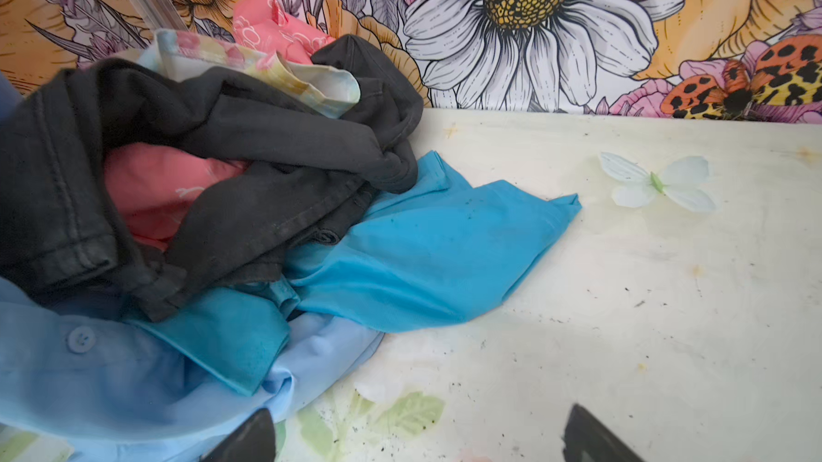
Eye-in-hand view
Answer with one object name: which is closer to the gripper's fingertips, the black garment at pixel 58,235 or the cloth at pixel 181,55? black garment
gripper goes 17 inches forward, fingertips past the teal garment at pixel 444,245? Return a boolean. True
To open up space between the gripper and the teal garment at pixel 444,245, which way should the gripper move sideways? left
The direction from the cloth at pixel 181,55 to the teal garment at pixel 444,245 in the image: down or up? down
